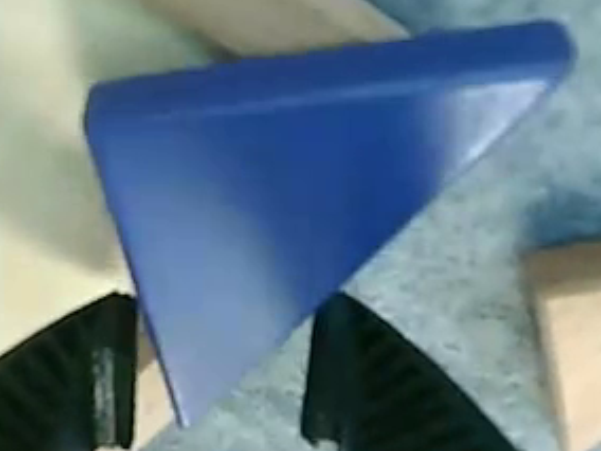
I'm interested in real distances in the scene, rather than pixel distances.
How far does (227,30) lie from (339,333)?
1.53 inches

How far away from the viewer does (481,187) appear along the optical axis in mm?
121

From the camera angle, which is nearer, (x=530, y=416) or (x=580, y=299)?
(x=580, y=299)

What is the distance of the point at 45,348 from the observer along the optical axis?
10.8 cm

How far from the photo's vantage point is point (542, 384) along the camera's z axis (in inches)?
5.68

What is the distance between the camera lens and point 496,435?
0.101 metres

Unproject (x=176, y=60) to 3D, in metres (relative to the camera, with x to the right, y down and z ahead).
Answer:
(-0.014, -0.018, 0.104)

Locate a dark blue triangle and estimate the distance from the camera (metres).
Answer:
(312, 166), 0.095 metres

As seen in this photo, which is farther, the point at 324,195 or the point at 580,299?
the point at 580,299

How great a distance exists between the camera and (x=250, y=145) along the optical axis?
9.4 cm

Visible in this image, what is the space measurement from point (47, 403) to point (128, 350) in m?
0.016

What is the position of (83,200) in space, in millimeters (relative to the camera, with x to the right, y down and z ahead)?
(-27, -3, 117)

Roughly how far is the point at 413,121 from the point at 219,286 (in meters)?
0.031

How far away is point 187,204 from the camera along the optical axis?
0.324 feet

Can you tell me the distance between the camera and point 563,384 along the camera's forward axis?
0.130 m

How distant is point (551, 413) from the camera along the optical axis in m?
0.148

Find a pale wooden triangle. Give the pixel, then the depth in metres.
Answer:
[583,335], 0.125 metres
